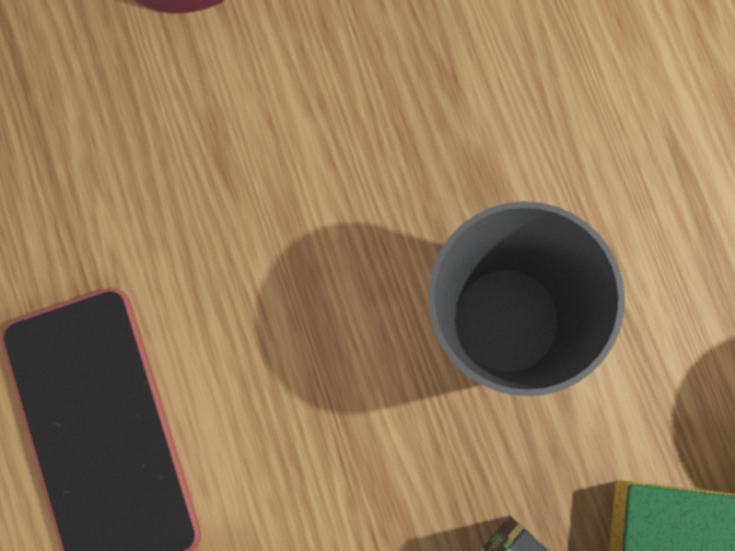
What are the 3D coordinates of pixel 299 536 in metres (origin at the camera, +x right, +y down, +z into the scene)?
(-0.037, 0.143, 0.556)

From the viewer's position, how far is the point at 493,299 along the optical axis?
0.566m

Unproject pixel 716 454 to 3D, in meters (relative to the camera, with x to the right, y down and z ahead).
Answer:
(0.193, 0.099, 0.551)

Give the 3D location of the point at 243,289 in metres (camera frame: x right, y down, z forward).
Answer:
(-0.070, 0.008, 0.578)

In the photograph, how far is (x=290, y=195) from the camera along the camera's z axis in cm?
58.4

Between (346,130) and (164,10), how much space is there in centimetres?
12.8

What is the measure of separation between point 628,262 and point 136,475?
0.977 ft

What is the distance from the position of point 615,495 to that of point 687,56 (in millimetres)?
256

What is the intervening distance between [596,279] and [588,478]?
0.130 m

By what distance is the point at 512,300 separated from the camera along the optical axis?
0.565 m

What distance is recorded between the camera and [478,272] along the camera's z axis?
0.555 meters

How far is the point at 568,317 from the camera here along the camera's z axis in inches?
21.27

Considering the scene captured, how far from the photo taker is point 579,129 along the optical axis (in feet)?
1.907

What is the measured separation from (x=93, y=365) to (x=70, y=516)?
8.2 centimetres

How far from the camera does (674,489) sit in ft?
1.677

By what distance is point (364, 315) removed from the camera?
572 mm

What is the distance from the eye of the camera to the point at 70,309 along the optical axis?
22.55 inches
